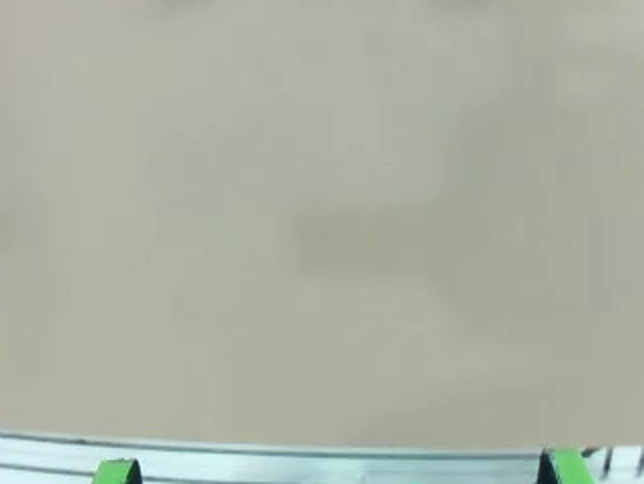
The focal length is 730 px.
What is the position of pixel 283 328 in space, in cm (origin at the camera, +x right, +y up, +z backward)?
(-1.9, -4.2, -35.3)

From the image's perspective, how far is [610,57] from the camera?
30.7 cm

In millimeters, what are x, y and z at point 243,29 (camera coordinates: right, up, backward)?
(-34, 93, -311)

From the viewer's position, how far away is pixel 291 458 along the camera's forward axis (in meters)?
0.53

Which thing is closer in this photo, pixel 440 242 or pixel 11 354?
pixel 440 242

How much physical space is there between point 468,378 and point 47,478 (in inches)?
14.78

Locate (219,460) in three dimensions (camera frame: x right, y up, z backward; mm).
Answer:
(-77, -164, -530)

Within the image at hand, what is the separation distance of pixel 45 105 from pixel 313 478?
1.118 ft

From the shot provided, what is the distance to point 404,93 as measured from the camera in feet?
1.04

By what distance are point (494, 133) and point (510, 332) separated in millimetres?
98

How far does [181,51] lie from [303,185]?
0.08 metres

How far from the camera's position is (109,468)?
12.9 centimetres

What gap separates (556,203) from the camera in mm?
328

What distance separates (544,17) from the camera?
303mm

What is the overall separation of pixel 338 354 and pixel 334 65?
0.456 ft

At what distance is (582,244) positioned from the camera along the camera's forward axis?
1.094ft

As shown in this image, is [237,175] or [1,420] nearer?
[237,175]

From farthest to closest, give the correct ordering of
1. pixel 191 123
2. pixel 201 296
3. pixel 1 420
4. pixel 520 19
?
1. pixel 1 420
2. pixel 201 296
3. pixel 191 123
4. pixel 520 19

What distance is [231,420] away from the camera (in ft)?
1.22

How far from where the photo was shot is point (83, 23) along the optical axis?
312 mm

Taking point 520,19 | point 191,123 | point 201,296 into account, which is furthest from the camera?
point 201,296

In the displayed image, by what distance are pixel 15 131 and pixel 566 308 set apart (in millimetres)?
281

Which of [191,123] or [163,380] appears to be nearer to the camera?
[191,123]
